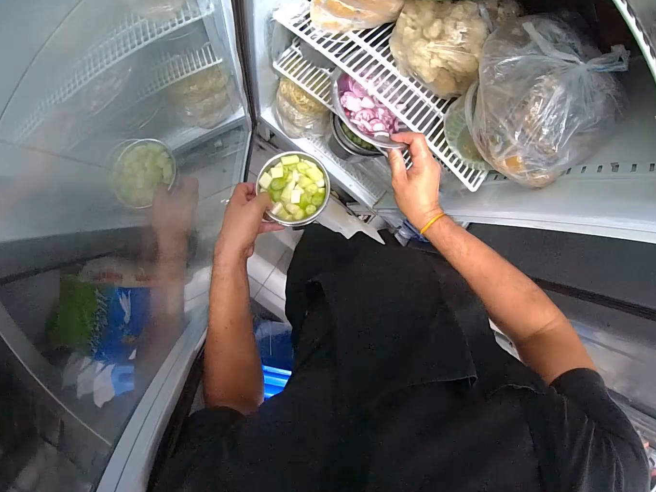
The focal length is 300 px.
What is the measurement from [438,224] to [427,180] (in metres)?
0.067

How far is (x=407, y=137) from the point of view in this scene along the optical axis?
0.405 m

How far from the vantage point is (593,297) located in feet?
1.314

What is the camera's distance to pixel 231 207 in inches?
17.48

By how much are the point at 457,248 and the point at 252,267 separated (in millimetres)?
1125

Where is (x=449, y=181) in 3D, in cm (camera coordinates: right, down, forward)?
(22.0, -11.9, 49.9)

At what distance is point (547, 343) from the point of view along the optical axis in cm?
28.2

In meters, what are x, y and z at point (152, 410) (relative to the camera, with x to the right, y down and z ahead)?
(-0.187, 0.168, 0.233)

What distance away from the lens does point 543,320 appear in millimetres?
305

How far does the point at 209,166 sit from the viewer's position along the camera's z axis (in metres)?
1.138

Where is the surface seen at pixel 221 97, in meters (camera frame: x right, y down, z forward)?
(-0.287, -0.389, 0.680)

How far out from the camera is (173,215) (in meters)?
1.072

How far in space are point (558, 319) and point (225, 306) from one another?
1.521 feet

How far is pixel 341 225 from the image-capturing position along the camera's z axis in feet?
4.405

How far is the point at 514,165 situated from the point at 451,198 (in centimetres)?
21.0

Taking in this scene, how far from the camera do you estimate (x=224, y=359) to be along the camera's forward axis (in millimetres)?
375

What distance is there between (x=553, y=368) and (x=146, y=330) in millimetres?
987
